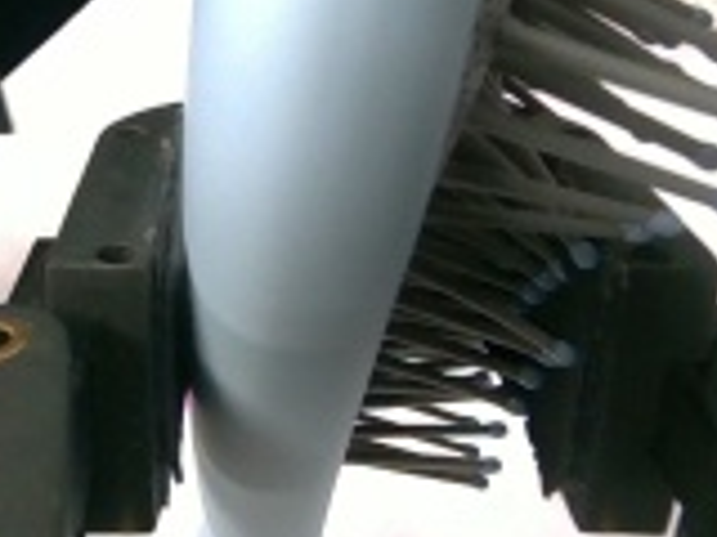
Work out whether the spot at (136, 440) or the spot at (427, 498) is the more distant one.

The spot at (427, 498).

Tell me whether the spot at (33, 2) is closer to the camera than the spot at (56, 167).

No.

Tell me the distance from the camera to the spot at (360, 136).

About 6.2 centimetres.

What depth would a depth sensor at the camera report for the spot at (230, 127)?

About 6.4 centimetres.

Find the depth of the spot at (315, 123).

About 6.1 centimetres.

